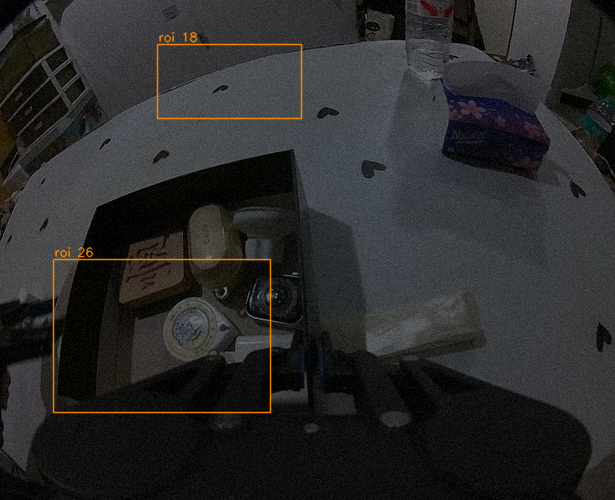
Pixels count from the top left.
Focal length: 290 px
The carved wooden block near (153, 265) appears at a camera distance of 22.6 cm.
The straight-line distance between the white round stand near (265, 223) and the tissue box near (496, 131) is 23.1 cm.
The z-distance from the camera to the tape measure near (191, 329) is 19.7 cm.
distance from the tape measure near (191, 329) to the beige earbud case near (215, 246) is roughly 6.4 cm
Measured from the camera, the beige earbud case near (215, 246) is 20.0 cm away.
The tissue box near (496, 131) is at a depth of 21.0 cm.
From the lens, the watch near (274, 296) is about 20.6 cm away.
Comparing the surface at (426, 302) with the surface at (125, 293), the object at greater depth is the surface at (125, 293).
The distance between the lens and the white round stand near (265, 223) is 19.9 cm.
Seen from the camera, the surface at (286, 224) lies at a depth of 20.3 cm.
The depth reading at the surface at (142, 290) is 21.5 cm.
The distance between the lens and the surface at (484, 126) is 21.0 cm.
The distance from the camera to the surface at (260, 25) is 76.0 cm.
